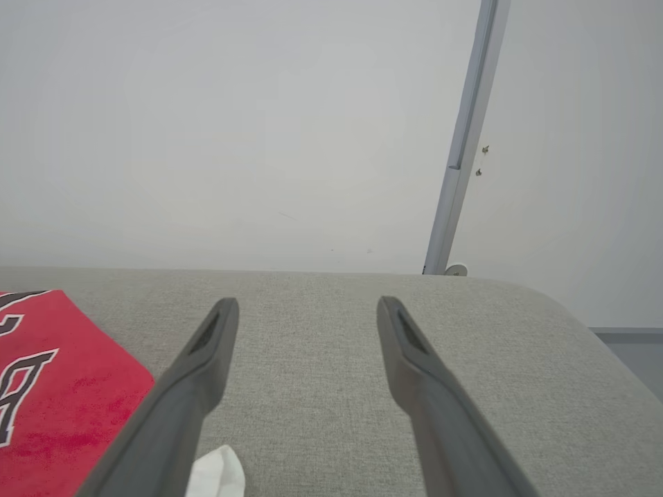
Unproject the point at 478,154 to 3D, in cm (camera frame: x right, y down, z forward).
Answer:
(24.1, -15.6, 58.7)

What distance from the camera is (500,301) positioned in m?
0.42

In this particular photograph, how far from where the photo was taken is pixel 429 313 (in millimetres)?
379

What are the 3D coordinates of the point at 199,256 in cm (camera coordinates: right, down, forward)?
(-22.9, 1.4, 57.6)

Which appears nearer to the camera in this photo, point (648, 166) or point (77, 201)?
point (77, 201)

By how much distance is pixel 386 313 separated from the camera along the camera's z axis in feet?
0.32

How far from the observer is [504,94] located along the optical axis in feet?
1.78

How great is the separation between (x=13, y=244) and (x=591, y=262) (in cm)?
107.1

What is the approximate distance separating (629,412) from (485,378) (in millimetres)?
110

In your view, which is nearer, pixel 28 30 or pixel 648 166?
pixel 28 30

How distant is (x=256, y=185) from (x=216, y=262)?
0.531 feet

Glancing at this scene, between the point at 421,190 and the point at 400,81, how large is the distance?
0.547ft

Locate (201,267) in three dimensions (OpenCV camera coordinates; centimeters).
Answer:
(-22.9, 3.4, 58.6)

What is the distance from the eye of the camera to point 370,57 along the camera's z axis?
45.8 centimetres

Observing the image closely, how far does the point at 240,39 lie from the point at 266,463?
1.531ft

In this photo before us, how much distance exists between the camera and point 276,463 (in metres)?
0.22

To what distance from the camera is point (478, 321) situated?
1.232 ft

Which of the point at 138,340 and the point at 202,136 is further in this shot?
the point at 202,136

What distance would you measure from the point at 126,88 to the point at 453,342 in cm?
51.1

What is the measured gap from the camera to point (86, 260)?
556 mm

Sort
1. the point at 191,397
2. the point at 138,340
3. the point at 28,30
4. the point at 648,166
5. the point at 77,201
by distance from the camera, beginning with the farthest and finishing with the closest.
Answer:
the point at 648,166
the point at 77,201
the point at 28,30
the point at 138,340
the point at 191,397

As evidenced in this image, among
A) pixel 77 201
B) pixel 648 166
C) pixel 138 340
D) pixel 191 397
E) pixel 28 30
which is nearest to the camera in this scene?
pixel 191 397

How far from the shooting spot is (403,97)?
1.601 ft
